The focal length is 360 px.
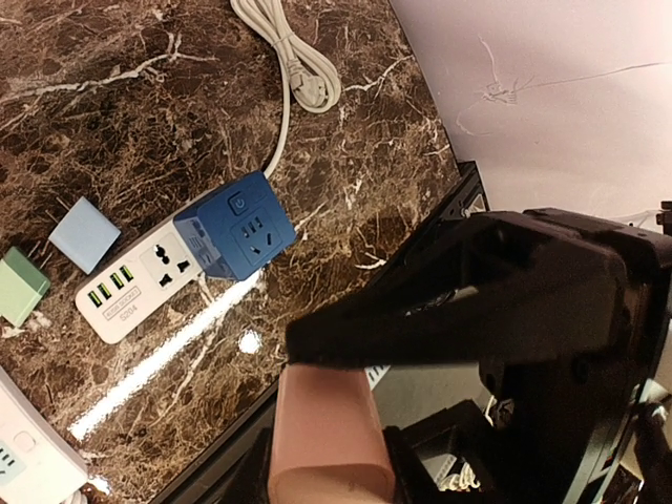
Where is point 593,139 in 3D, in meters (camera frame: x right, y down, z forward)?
(0.457, -0.196, 0.479)

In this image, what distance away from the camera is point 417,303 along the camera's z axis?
0.10 meters

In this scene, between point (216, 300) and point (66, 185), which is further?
point (216, 300)

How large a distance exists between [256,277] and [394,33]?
43.9 centimetres

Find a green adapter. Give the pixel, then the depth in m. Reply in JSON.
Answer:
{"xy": [19, 287], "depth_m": 0.187}

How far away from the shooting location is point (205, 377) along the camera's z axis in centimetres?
31.2

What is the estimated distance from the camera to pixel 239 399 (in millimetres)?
335

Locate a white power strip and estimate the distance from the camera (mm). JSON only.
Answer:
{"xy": [138, 285], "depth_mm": 246}

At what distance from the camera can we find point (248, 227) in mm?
241

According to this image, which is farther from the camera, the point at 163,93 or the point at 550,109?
the point at 550,109

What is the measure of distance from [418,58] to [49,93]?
591 mm

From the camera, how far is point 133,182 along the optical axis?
26.8 cm

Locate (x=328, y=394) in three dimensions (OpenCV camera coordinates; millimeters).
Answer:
(0, 36, 87)

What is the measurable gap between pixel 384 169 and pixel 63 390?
0.45 meters

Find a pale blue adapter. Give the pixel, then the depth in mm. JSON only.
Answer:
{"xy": [85, 234], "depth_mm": 221}

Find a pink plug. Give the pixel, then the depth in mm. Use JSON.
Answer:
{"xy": [328, 435], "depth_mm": 72}

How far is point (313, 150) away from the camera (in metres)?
0.39

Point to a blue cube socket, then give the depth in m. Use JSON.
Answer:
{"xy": [236, 236], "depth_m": 0.235}

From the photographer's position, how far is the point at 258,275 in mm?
351

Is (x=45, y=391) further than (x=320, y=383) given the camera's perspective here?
Yes

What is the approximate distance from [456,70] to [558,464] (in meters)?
0.64

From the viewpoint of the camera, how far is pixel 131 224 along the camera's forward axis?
0.27m

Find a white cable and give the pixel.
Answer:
(299, 63)
